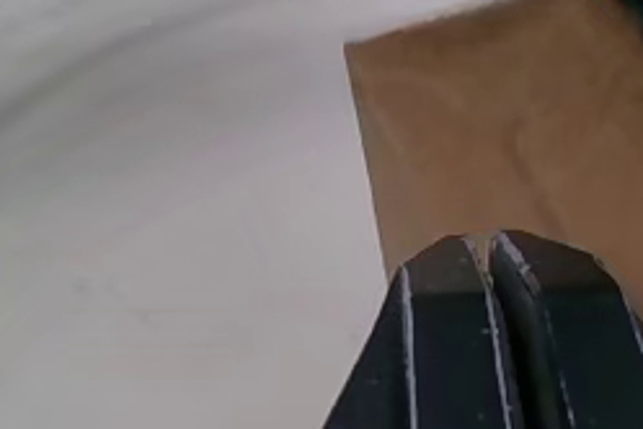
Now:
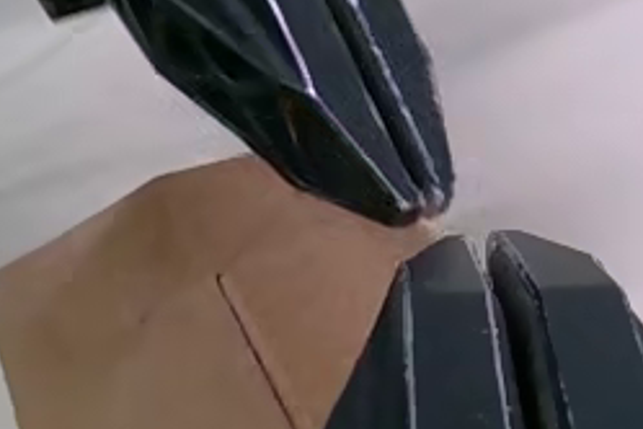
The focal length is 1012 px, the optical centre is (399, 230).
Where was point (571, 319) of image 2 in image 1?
on the gripper
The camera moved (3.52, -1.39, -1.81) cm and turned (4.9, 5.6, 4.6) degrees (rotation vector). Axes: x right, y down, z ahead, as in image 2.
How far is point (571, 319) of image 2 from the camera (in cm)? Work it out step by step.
Match in image 1: it moves with the camera, so can't triangulate
Depth by eye ≈ 7.4 cm
